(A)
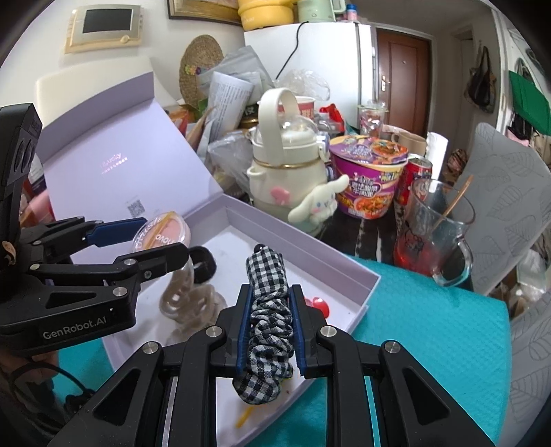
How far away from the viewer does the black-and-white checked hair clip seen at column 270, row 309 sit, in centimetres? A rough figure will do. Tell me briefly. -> 10 centimeters, roughly.
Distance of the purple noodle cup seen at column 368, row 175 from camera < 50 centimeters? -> yes
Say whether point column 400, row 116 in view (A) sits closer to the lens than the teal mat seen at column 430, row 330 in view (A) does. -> no
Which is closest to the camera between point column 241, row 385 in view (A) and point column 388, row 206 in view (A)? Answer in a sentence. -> Point column 241, row 385 in view (A) is in front.
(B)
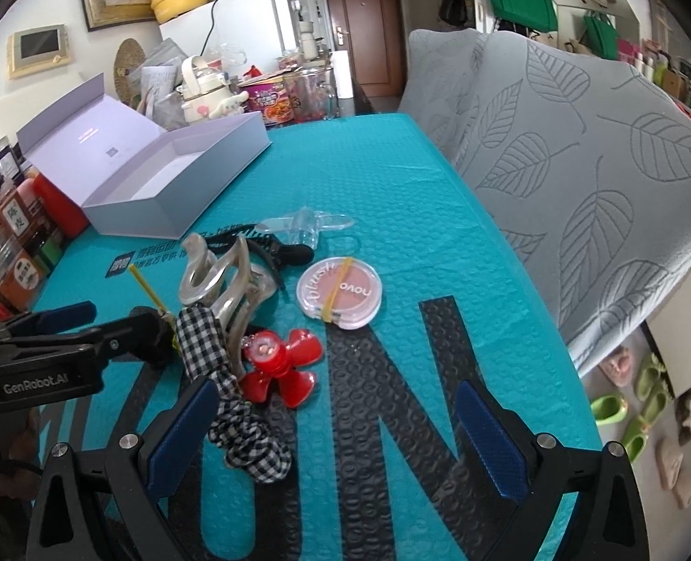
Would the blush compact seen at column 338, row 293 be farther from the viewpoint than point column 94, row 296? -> no
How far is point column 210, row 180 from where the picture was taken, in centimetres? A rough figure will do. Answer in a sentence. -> I'd estimate 29 centimeters.
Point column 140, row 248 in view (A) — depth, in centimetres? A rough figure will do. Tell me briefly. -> Somewhere near 14 centimeters.
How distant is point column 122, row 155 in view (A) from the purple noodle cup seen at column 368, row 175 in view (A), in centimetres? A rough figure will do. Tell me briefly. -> Roughly 34 centimeters in a straight line.
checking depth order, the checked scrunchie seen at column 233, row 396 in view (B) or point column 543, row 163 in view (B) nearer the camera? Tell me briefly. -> the checked scrunchie seen at column 233, row 396 in view (B)
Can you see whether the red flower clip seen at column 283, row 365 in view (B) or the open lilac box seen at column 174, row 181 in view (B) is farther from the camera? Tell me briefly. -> The open lilac box, I'd say.
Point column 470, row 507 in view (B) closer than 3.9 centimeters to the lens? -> no
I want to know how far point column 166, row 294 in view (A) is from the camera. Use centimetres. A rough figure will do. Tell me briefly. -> Depth: 18 centimeters.
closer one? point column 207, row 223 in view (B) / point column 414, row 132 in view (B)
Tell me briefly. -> point column 207, row 223 in view (B)
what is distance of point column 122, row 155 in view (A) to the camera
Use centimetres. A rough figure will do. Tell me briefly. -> 22 centimeters, roughly.
